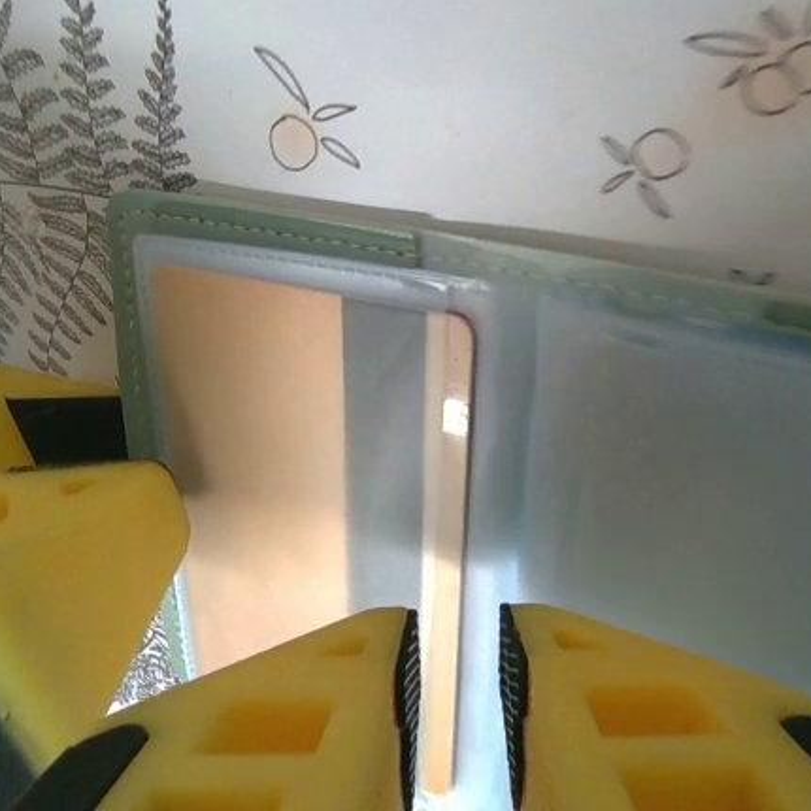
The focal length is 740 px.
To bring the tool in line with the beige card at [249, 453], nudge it left.
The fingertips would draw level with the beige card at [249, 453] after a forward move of 3 centimeters.
